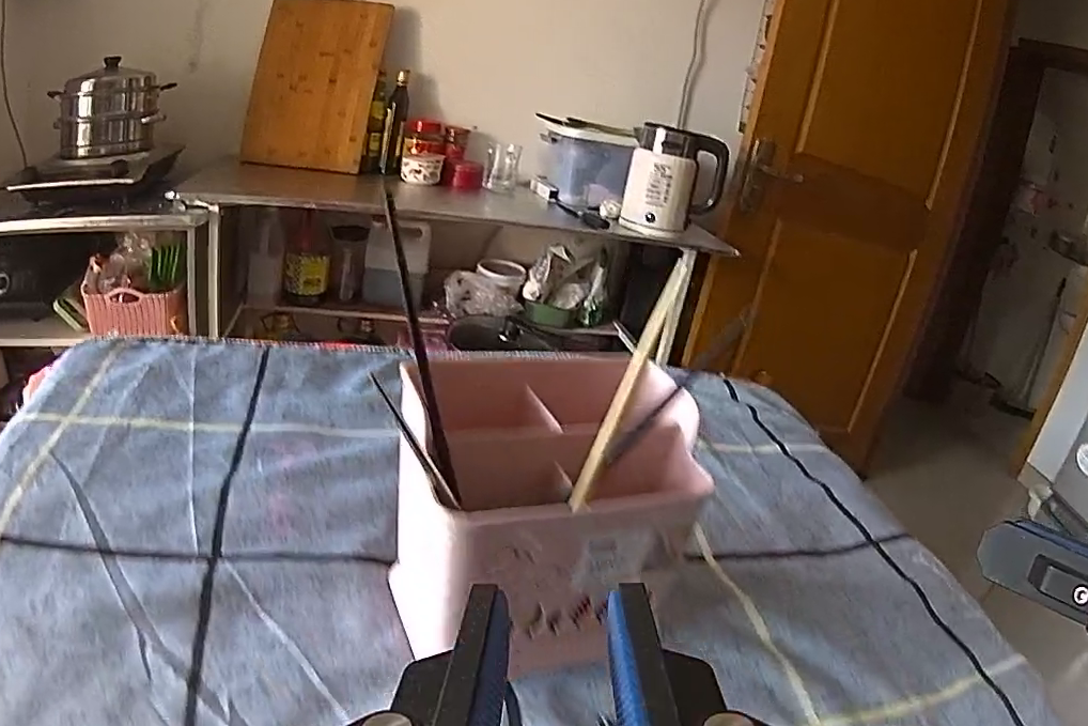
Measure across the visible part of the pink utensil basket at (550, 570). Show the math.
Actual size ≈ 17.2 cm
Opposite edges: (539, 670), (565, 358)
Size in pixels = √((565 - 539)² + (670 - 358)²) = 313 px
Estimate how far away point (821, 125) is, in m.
1.394
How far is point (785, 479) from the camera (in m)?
0.573
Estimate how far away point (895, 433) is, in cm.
258.9
